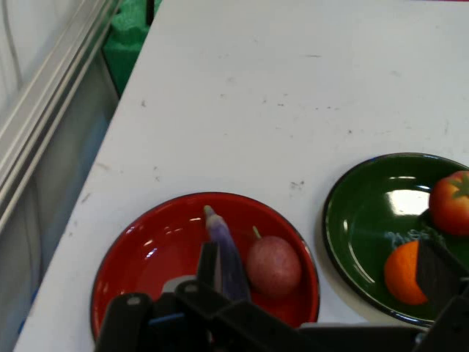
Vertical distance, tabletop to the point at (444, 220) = 3cm
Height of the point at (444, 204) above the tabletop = 5cm
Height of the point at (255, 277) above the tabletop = 4cm
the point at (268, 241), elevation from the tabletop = 5cm
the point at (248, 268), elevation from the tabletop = 4cm
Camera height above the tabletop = 48cm
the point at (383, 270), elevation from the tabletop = 0cm
